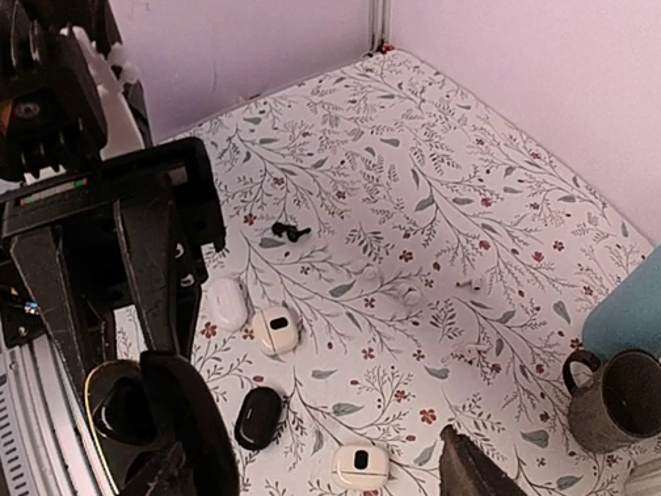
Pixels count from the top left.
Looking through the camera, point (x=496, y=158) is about 64 cm away.
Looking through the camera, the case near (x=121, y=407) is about 11 cm away.
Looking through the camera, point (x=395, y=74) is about 78 cm away.
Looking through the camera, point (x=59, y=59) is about 9 cm away.
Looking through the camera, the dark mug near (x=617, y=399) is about 40 cm away.
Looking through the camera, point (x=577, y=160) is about 62 cm away.
